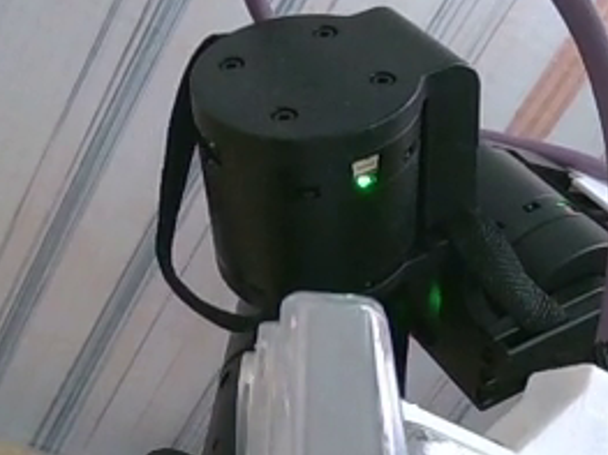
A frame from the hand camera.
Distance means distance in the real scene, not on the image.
**Question:** Next, the distance between pixel (440, 178) and pixel (38, 218).
**Answer:** About 53.0 centimeters

**Question:** Camera-to-pixel (440, 178) range?
**Answer:** About 24.2 centimeters

**Question:** For pixel (102, 190) and pixel (297, 329), which is farther from the camera?
**Answer:** Pixel (102, 190)

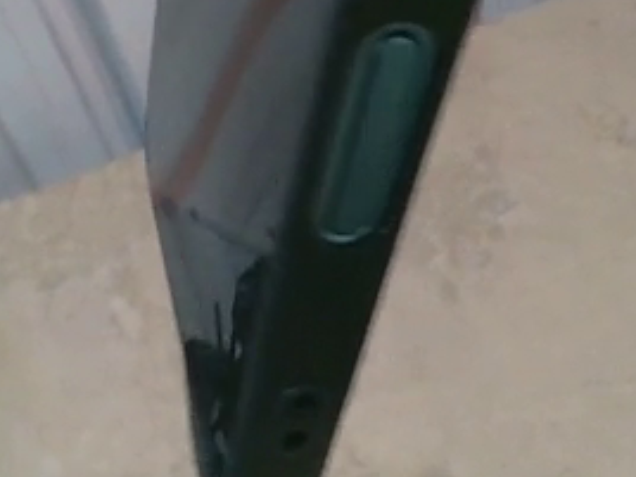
**Question:** Next, the distance between pixel (103, 112) and pixel (409, 444).
**Answer:** About 45.4 centimeters

**Question:** Camera-to-pixel (409, 444) range?
**Answer:** About 46.1 centimeters

**Question:** For pixel (501, 364) and pixel (126, 112), which is farther from the camera?
**Answer:** Pixel (126, 112)

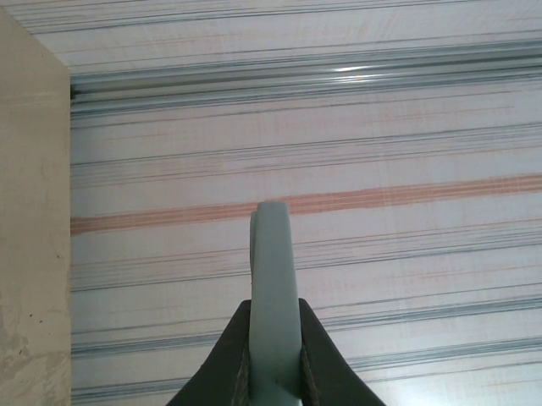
**Question:** Next, the distance between pixel (229, 350) and pixel (286, 229).
**Answer:** About 4.0 centimeters

**Question:** Camera-to-pixel (378, 242) range?
**Answer:** About 62.6 centimeters

**Question:** For pixel (301, 205) and pixel (229, 350), which is farther from the camera?
**Answer:** Pixel (301, 205)

